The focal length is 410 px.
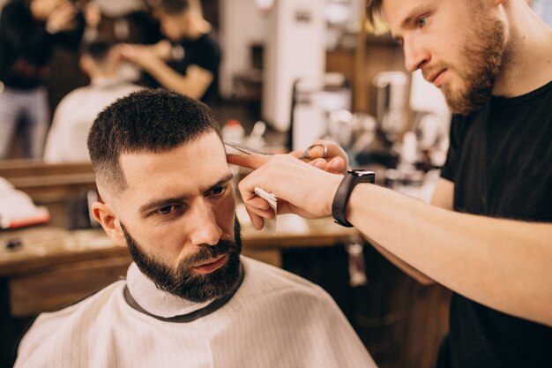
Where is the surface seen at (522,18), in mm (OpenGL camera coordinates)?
(667, 446, -1096)

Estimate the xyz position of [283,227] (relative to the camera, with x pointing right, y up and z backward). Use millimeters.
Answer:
(41, -238, -2234)

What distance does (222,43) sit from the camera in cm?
438

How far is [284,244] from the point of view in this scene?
217 cm

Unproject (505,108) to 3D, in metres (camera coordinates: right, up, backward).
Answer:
(0.65, 0.21, -1.15)

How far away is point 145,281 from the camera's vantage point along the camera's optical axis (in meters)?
1.14

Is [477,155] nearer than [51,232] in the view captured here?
Yes

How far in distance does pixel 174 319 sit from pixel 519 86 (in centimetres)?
115

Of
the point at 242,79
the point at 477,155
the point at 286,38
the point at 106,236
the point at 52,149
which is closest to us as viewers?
the point at 477,155

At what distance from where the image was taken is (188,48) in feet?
9.46

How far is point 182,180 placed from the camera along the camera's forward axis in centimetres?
101

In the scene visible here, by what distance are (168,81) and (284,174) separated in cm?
212

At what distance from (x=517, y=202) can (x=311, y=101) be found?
189cm

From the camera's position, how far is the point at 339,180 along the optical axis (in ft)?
2.85

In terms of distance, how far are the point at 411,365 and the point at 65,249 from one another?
212cm

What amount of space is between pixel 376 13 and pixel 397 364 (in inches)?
89.1

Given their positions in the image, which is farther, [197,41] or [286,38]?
[286,38]

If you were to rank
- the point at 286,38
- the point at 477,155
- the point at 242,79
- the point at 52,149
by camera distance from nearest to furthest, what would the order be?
the point at 477,155, the point at 52,149, the point at 242,79, the point at 286,38

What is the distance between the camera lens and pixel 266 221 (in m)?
1.25

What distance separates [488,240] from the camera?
0.68 meters

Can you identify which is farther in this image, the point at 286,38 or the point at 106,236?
the point at 286,38

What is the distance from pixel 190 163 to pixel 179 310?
1.37 ft

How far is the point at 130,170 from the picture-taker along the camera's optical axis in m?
1.01
